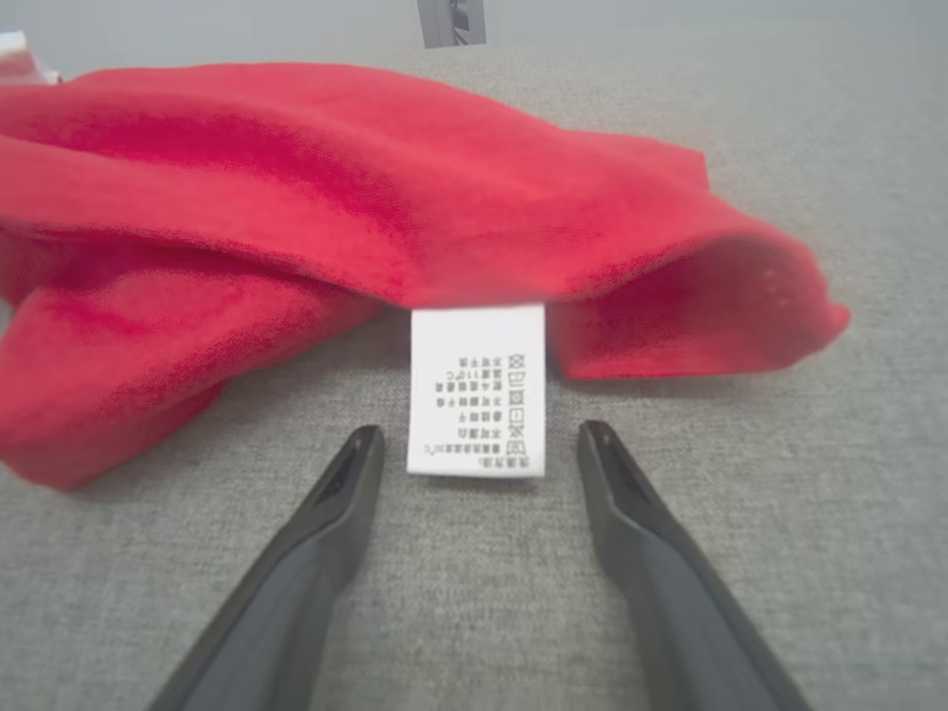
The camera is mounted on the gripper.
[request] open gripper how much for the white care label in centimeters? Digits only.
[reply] 2.5
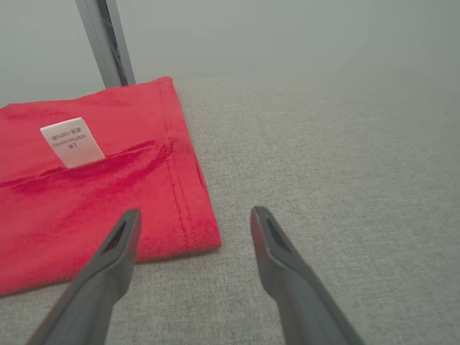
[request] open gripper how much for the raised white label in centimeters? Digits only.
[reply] 2.6
